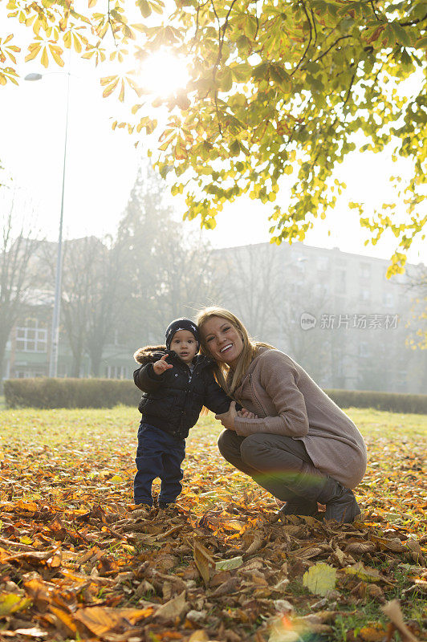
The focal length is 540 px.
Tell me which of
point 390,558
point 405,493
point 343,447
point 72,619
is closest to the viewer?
point 72,619

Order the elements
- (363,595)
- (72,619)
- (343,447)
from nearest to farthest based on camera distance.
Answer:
(72,619)
(363,595)
(343,447)

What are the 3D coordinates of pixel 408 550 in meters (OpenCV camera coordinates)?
(1.05, 1.23, 2.91)

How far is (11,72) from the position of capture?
4.41 meters

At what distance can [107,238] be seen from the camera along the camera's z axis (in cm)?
3188

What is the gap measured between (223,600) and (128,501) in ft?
6.36

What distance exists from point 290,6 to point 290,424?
3196mm

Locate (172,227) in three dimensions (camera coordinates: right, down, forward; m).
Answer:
(-2.54, -5.85, 33.84)

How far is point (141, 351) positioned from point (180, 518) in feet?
3.78

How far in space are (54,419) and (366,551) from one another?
11036 mm

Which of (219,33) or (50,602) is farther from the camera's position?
(219,33)

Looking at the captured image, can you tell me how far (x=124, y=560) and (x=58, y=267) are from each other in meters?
19.7

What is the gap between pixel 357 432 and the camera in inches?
136

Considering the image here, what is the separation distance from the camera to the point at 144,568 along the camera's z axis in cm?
243

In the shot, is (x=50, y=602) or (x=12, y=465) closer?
(x=50, y=602)

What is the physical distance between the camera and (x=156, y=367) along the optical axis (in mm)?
3451

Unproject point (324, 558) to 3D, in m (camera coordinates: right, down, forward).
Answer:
(0.57, 1.21, 2.76)

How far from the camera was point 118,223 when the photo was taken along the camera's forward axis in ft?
105

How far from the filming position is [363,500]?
436 centimetres

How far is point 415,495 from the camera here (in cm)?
471

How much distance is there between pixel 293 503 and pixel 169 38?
3.11m

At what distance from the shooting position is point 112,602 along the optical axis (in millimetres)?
2064

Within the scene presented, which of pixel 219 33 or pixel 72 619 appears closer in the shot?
pixel 72 619
